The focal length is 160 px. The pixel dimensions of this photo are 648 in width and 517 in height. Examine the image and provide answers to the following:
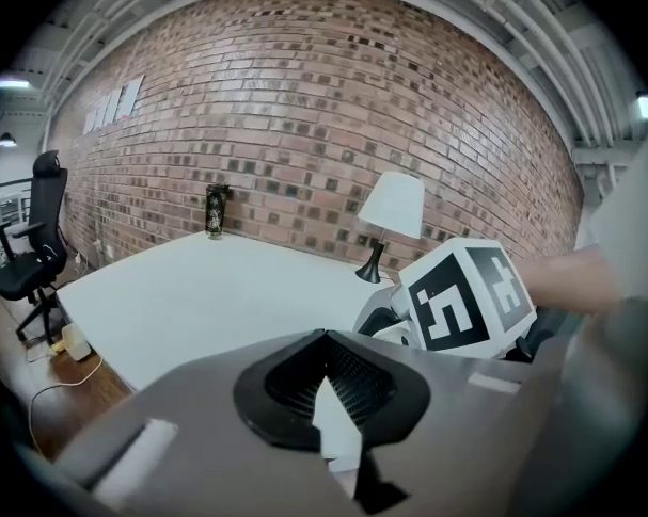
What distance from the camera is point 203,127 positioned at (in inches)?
19.45

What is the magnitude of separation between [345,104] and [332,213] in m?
0.45

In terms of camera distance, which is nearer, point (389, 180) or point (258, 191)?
point (389, 180)

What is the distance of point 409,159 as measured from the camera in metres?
0.55

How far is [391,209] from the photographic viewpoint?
17.02 inches

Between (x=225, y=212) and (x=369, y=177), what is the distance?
2.041ft

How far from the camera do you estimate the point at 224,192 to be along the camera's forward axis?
1.758 feet

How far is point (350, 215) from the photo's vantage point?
2.065 ft

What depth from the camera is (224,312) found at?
0.26 meters

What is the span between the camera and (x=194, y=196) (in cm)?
59.9

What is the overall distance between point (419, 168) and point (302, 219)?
532mm

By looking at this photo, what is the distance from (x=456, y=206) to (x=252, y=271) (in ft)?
2.88

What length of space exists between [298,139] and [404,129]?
1.418 feet

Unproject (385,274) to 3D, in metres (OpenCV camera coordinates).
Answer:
(0.266, 0.070, 0.666)

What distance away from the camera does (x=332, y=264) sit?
629 mm

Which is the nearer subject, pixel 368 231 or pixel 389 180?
pixel 389 180

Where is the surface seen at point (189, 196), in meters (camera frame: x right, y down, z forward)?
(-0.631, -0.287, 0.598)

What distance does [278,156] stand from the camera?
553 mm

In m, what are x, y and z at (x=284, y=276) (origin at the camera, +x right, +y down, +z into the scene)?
(-0.112, 0.052, 0.447)

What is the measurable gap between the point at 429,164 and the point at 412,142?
119 millimetres

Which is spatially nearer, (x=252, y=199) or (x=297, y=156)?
(x=297, y=156)
